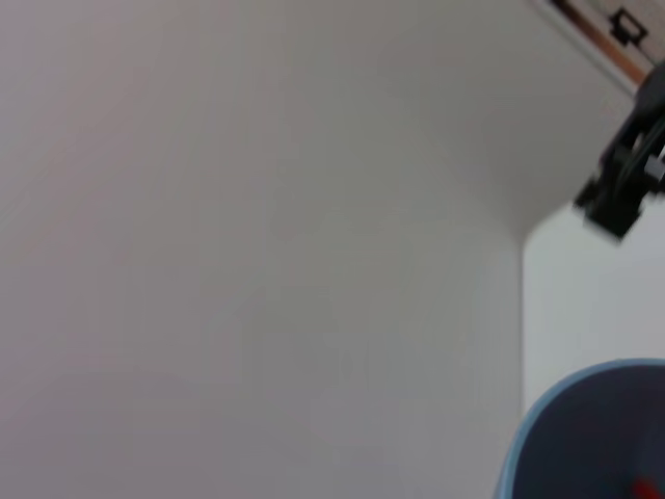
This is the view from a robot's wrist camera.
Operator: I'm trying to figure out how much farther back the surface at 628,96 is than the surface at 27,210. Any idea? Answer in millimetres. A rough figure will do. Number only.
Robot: 835
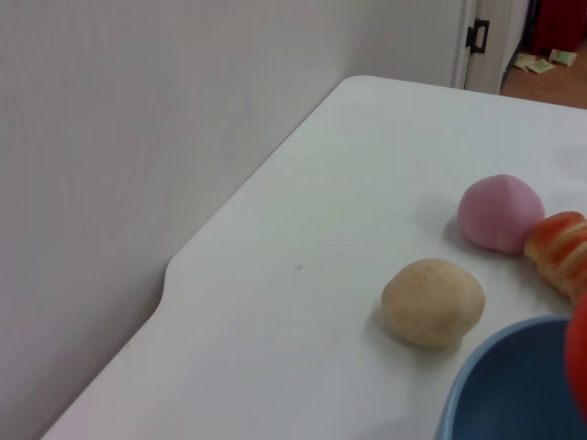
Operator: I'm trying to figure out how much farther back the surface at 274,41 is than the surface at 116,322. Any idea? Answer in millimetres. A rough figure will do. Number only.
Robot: 100
